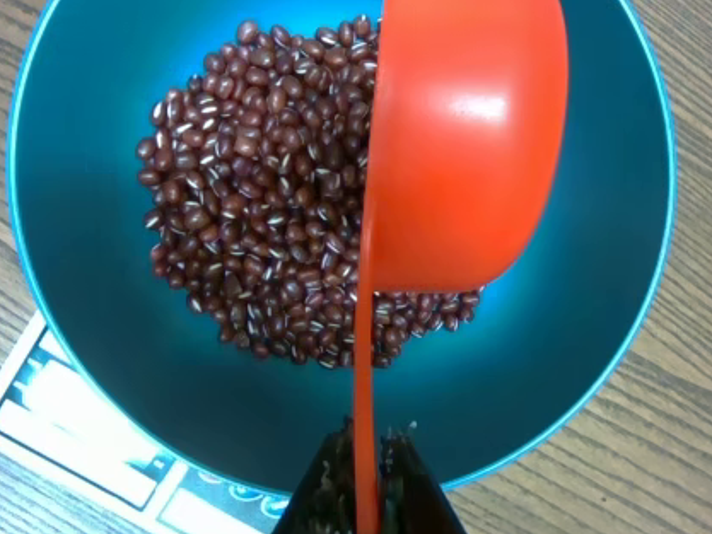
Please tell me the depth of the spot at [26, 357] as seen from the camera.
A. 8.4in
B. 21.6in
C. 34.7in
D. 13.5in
A.
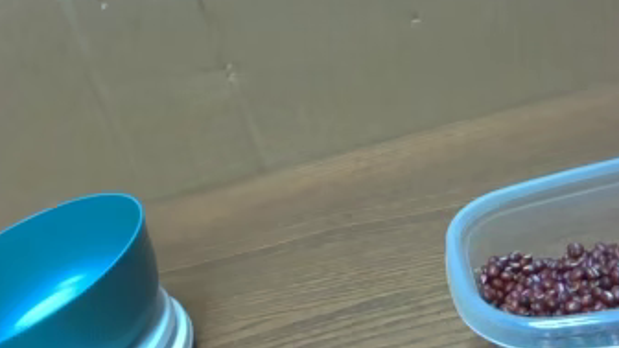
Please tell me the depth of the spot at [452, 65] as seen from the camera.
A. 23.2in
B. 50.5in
A.
